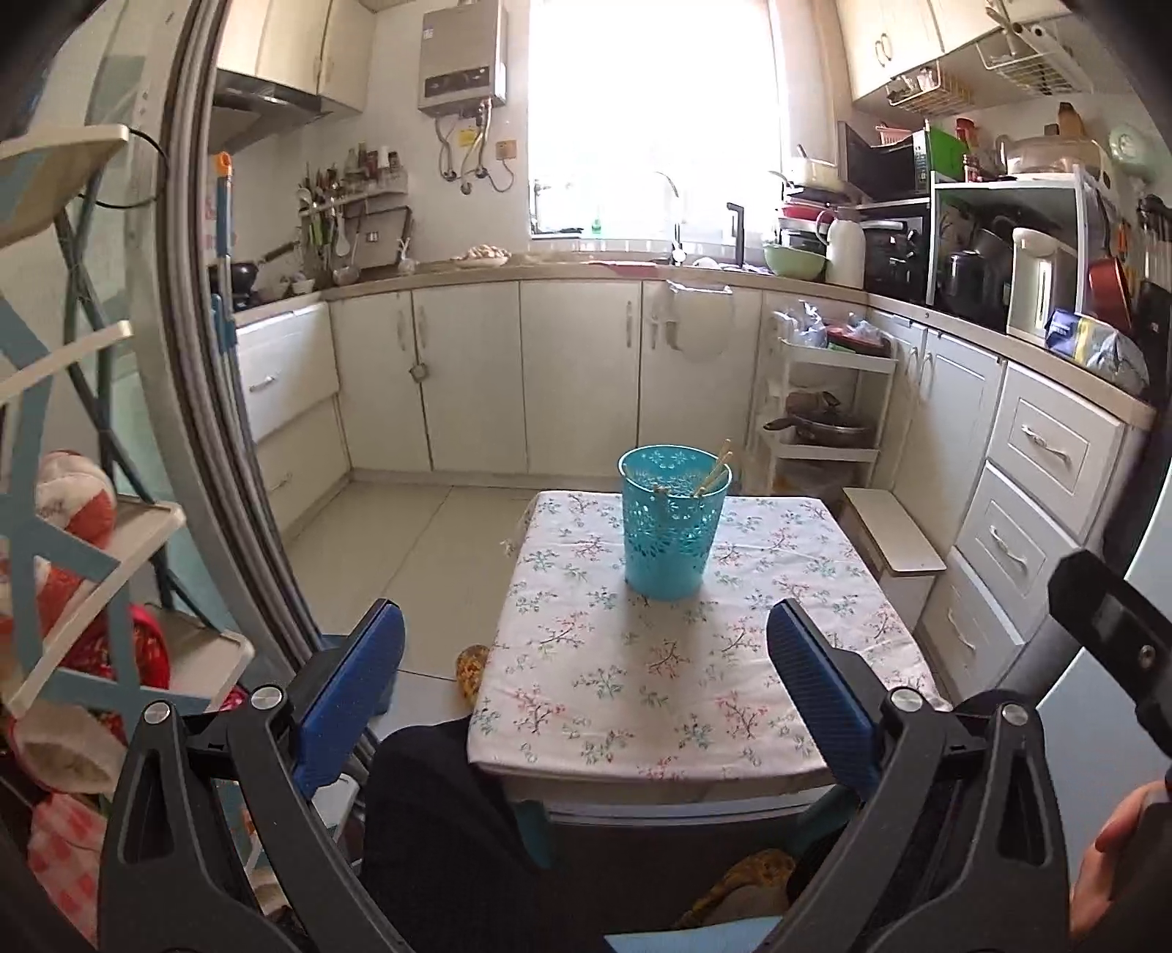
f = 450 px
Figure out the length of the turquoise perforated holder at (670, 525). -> 0.20 m
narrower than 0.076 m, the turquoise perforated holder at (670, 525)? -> No
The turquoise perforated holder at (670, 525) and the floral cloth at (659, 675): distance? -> 0.16 m
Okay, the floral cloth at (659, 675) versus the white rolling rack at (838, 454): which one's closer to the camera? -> The floral cloth
